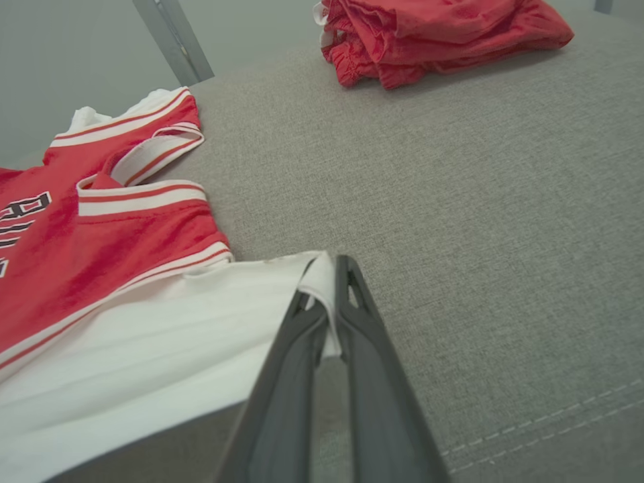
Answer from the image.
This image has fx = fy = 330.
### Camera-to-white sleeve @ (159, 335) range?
13.9 cm

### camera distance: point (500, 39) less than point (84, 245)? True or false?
False

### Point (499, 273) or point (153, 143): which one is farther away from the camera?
Point (153, 143)

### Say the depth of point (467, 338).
13.2 cm

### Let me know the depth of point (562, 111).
19.6 cm

